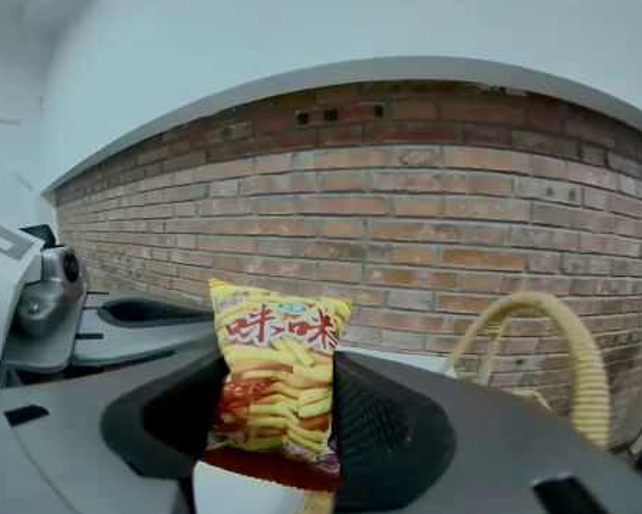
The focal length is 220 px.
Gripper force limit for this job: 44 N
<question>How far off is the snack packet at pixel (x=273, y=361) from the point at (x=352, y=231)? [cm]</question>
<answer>49.7 cm</answer>
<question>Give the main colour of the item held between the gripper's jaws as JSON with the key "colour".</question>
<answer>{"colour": "yellow"}</answer>
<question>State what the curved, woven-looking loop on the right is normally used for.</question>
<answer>Carrying a basket</answer>
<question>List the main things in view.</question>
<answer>Snack packet, gripper, brick wall, woven handle</answer>
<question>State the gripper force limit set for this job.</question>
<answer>The gripper force limit is 44 N.</answer>
